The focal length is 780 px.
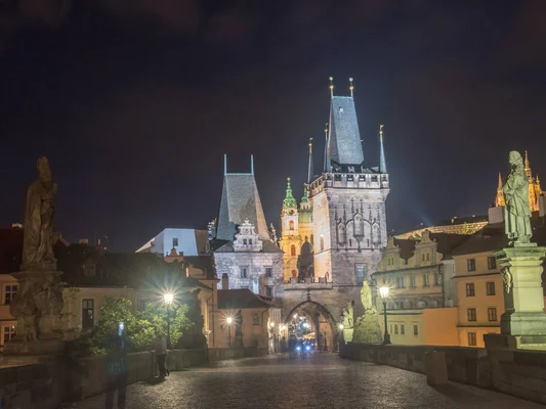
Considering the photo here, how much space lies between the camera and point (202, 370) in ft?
85.3

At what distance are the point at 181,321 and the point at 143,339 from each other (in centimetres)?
746

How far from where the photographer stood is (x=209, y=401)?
14719mm

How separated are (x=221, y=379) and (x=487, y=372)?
7.49 meters

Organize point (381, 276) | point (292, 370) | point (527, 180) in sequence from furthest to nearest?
point (381, 276)
point (292, 370)
point (527, 180)

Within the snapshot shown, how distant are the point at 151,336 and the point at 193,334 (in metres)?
12.0

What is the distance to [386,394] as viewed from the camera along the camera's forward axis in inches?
619

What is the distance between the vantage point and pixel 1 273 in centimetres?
4592

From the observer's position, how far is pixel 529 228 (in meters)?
16.5

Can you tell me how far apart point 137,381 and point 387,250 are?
58.7 metres

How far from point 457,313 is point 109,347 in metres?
46.7

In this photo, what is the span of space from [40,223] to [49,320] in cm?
188

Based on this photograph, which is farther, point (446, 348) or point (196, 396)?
point (446, 348)

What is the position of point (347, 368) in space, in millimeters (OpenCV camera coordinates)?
(2479, 5450, 25721)

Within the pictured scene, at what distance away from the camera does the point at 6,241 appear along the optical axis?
1923 inches

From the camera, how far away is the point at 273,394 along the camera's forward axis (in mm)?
16048

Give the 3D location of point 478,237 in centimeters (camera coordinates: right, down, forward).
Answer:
(1593, 258, 5990)

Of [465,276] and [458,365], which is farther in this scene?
[465,276]

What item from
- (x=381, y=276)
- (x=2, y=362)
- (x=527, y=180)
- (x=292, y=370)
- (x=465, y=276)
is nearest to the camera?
(x=2, y=362)

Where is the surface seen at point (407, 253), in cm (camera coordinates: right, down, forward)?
(1282, 465, 7403)

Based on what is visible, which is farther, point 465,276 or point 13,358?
point 465,276

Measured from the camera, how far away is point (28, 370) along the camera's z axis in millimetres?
11946

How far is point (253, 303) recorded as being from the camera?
7603 cm
